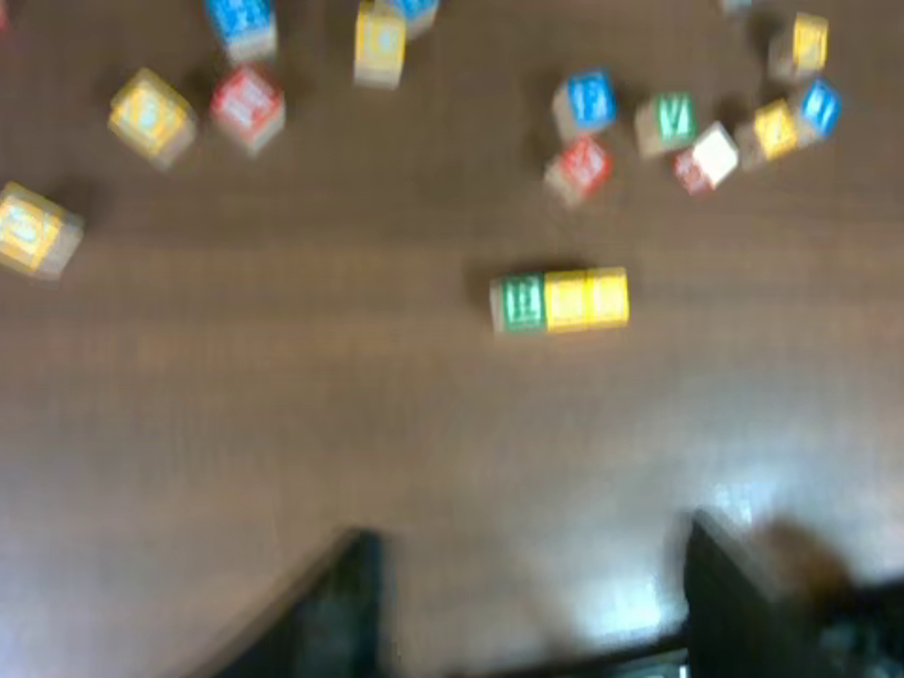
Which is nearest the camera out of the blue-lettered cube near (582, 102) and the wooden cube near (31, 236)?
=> The wooden cube is closer to the camera.
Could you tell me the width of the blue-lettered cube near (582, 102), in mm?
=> It measures about 42 millimetres.
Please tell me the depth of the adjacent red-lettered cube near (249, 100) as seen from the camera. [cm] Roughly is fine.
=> Its depth is about 36 centimetres.
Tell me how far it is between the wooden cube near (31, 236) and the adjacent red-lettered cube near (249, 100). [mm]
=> Estimated: 140 millimetres.
